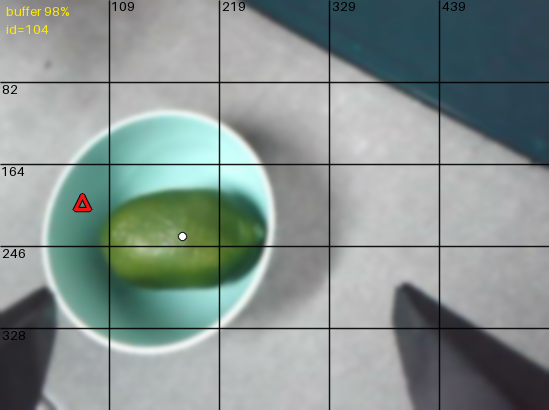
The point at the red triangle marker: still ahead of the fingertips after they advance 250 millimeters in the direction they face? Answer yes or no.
No

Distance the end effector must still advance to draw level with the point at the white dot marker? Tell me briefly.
Roughly 162 millimeters.

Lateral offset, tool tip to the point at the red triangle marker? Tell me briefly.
76 millimeters to the left, roughly.

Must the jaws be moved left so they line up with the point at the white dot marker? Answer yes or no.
Yes

